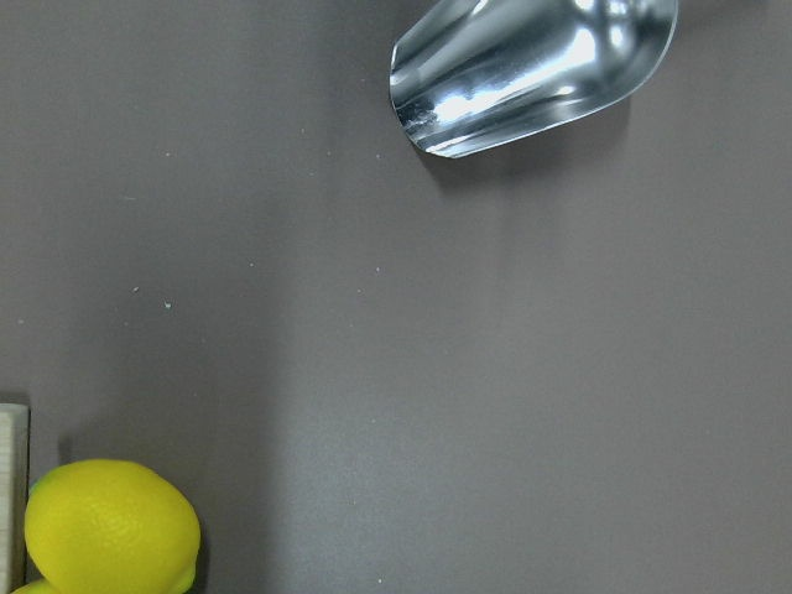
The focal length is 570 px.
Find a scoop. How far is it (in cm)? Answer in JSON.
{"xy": [490, 73], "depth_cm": 30.2}
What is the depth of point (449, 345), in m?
0.331
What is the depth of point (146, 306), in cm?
32.0
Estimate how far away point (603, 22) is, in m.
0.297
